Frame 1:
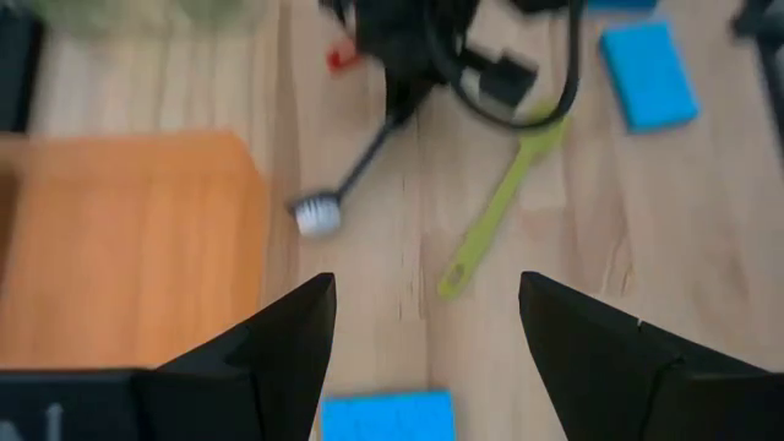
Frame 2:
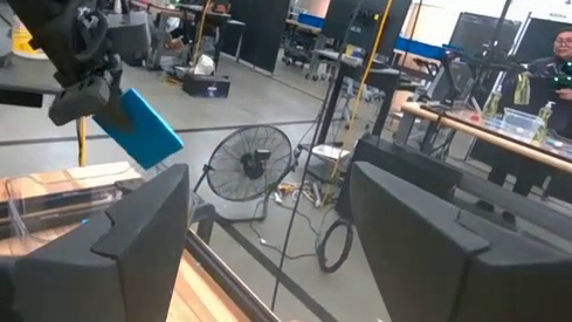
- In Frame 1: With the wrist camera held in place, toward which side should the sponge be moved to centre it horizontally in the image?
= left
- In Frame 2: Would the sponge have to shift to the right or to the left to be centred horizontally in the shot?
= right
